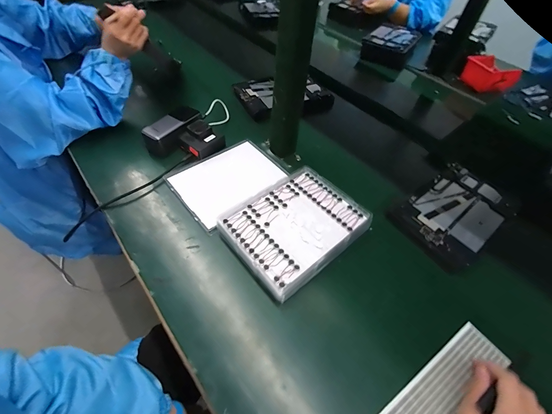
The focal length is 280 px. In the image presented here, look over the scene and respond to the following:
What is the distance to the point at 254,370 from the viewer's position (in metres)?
0.36

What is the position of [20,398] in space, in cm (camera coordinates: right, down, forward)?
(-29.8, 22.3, 32.4)

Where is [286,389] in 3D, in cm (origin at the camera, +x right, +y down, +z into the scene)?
(1.3, 22.9, 35.0)

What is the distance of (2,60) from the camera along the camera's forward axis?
527 millimetres

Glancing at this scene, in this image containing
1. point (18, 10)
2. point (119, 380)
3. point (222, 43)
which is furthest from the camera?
point (222, 43)

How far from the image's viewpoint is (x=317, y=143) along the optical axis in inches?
28.40

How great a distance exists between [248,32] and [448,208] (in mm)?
1180

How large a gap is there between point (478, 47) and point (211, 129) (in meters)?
0.94

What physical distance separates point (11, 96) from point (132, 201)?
1.012 ft

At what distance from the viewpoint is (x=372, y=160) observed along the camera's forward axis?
3.287 feet

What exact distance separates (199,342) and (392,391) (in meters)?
0.26

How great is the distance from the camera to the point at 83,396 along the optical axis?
0.38 m

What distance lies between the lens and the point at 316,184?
0.53 m

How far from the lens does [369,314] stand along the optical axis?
42.6 cm

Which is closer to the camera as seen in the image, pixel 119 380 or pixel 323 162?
pixel 119 380

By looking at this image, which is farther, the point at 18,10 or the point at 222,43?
the point at 222,43

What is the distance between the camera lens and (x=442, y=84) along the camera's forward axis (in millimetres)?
953

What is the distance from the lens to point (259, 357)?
1.214 ft

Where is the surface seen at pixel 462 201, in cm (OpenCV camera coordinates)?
(37.6, -1.2, 56.2)

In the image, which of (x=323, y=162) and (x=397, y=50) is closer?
(x=323, y=162)

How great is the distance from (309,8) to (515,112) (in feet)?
2.54

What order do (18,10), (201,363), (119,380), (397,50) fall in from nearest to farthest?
(201,363) < (119,380) < (18,10) < (397,50)

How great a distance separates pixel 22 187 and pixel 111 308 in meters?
0.62
